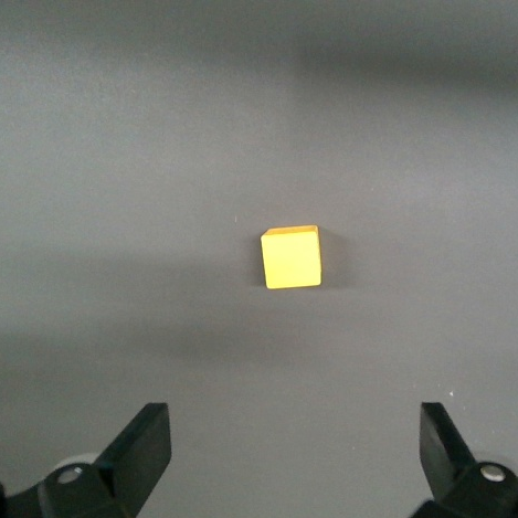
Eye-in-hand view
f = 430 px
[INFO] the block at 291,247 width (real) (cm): 5.1
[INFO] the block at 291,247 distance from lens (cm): 38.4
